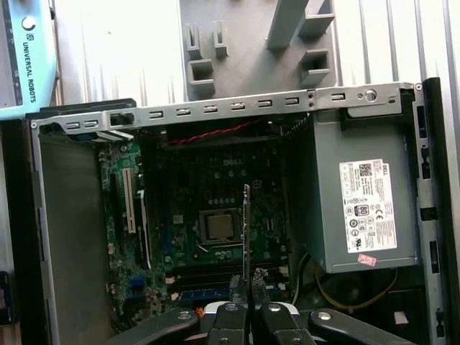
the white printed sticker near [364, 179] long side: 8 cm
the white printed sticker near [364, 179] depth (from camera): 24 cm
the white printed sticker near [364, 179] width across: 4 cm
